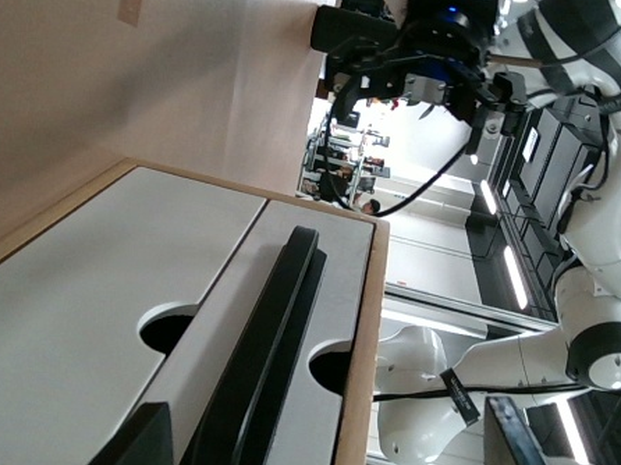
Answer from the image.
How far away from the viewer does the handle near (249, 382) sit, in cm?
Approx. 19.9 centimeters
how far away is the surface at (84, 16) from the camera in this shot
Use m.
Approx. 0.320 meters
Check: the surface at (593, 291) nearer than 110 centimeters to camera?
Yes
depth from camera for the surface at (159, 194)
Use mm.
Approx. 383 millimeters
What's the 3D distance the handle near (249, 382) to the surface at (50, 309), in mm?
Approx. 120 millimeters
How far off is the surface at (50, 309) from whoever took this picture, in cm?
Approx. 26.5 centimeters
